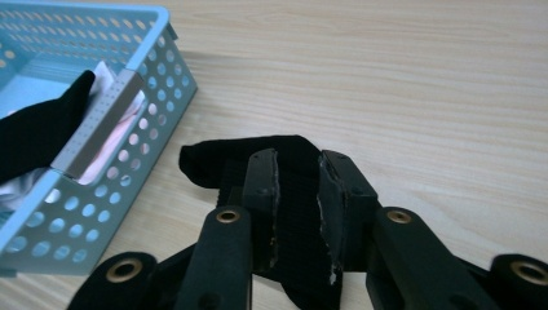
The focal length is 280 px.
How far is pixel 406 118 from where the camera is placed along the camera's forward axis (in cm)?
22.8

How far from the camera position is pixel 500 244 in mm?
173

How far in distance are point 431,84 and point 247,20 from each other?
0.212 metres

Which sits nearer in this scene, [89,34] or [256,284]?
[256,284]

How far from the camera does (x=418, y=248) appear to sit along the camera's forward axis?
5.9 centimetres

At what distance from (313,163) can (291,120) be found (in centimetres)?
4.9

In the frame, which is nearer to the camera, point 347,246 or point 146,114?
point 347,246

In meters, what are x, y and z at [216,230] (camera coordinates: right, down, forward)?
(-0.013, 0.018, 0.066)

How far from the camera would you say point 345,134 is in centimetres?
23.1

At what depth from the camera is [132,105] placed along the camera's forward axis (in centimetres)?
21.8

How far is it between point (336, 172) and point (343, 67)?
0.204 m

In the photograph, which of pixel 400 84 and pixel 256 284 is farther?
pixel 400 84

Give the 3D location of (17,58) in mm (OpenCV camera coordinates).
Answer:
(-328, -123, 358)

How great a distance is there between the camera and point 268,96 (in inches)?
10.50

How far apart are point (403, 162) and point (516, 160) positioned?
74 millimetres

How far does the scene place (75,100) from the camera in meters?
0.254

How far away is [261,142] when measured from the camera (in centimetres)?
22.8
